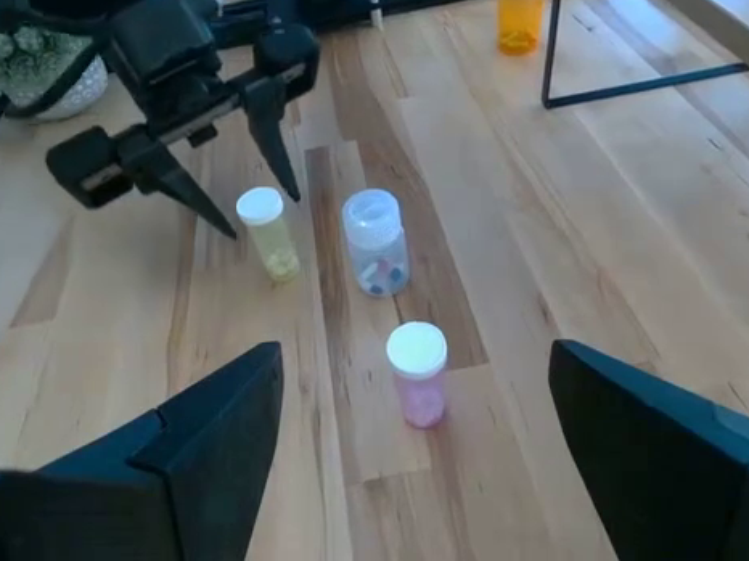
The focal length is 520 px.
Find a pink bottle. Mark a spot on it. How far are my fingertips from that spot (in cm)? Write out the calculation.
Where the fingertips would meet: pixel (424, 363), depth ≈ 10.9 cm
Pink bottle: pixel (417, 344), depth ≈ 22.9 cm
Ahead = object depth − fingertip depth = 22.9 − 10.9 = 12.0 cm
Right of the fingertips ≈ 0.9 cm
Down from the fingertips ≈ 1.2 cm
Total distance = √(ahead² + right² + down²) = √(12.0² + 0.9² + 1.2²) = 12.1 cm
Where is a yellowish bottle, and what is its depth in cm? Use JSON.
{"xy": [519, 20], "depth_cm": 47.5}
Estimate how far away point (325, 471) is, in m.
0.259
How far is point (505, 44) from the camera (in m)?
0.496
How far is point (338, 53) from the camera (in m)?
0.540
